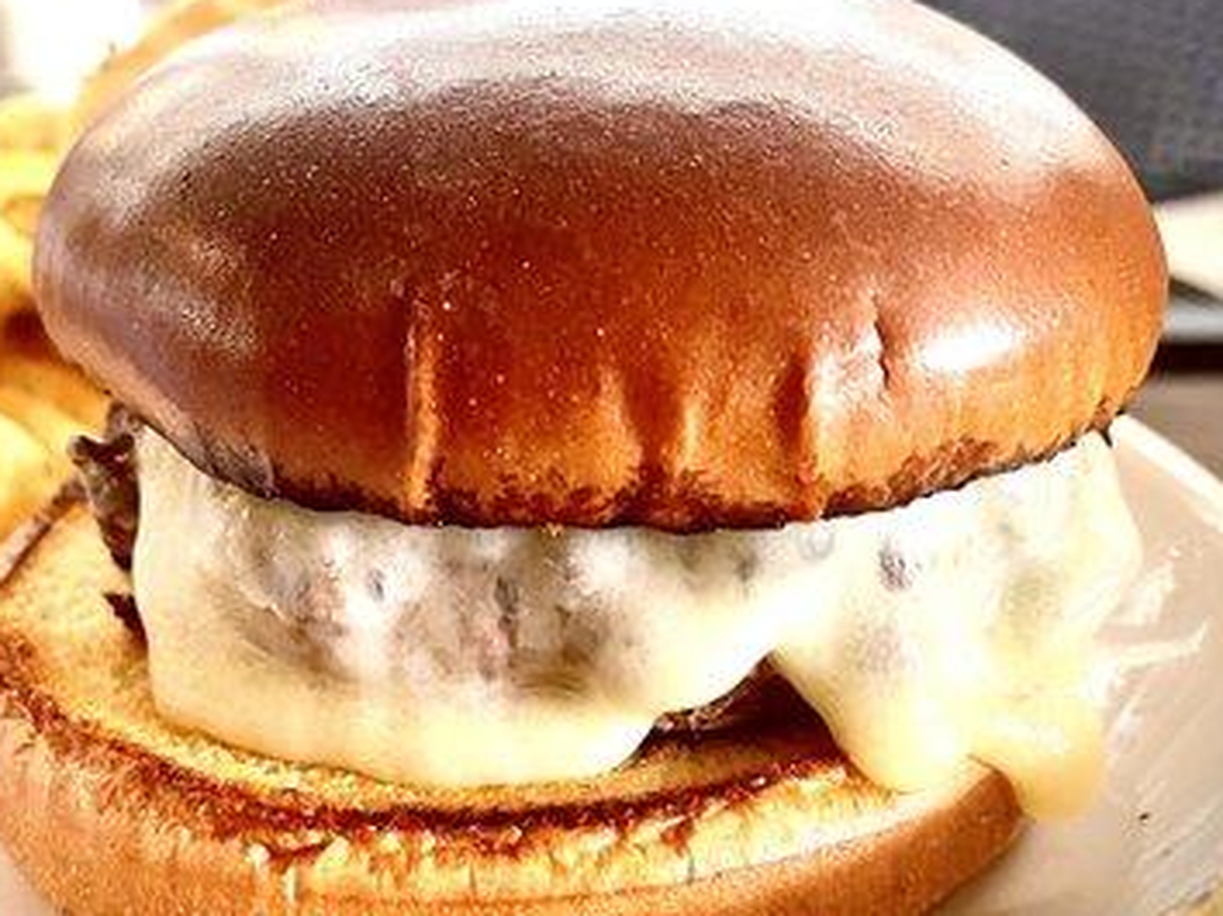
(1) How far does the camera sit from the melted cheese at x=640, y=627? Answer in a sentence.
Solution: The melted cheese at x=640, y=627 sits 257 mm from the camera.
(2) depth of the shiny bun crust at x=606, y=250
Answer in a sentence.
Solution: The distance from the camera to the shiny bun crust at x=606, y=250 is 241 mm.
(3) distance camera the burger at x=564, y=499
Answer in a sentence.
Solution: Measured from the camera, the burger at x=564, y=499 is 244 mm away.
(4) Kindly provide the distance between the burger at x=564, y=499 and the shiny bun crust at x=606, y=250. Answer in a sentence.
Solution: The burger at x=564, y=499 and the shiny bun crust at x=606, y=250 sit about 24 mm from each other.
(5) Depth of pixel x=350, y=869 from the viewer? Answer in a sentence.
Solution: Relative to the camera, pixel x=350, y=869 sits at a depth of 252 mm.
(6) Estimate the distance from the camera to pixel x=768, y=388. Answer in a sentence.
Solution: The image puts pixel x=768, y=388 at a depth of 241 mm.
